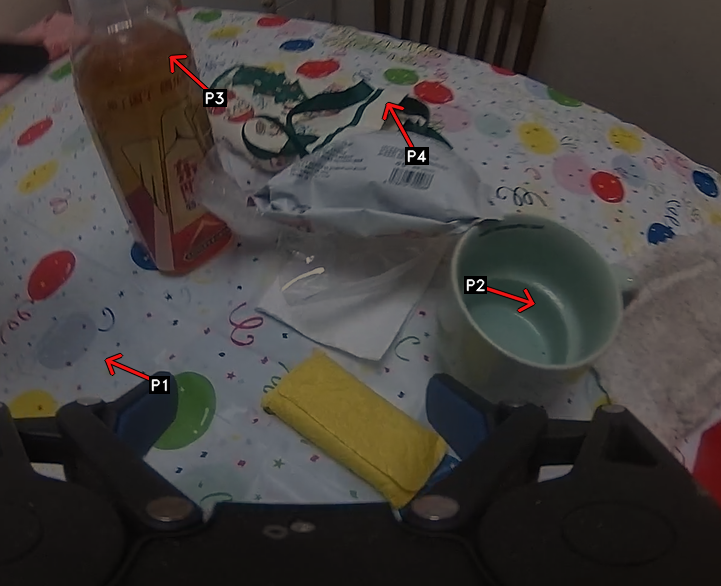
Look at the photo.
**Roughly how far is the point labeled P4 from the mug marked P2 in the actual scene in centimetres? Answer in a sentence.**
Measured in 3D, the distance from the point labeled P4 to the mug marked P2 is 20.7 centimetres.

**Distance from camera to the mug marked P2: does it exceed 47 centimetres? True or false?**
False

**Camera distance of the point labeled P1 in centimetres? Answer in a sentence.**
The distance from the camera to the point labeled P1 is 23.0 centimetres.

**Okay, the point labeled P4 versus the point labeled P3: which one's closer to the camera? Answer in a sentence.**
Looking at the point labeled P4 and the point labeled P3, what sits nearer the lens is the point labeled P3.

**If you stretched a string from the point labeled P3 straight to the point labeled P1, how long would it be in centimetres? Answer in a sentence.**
The distance of the point labeled P3 from the point labeled P1 is about 17.0 centimetres.

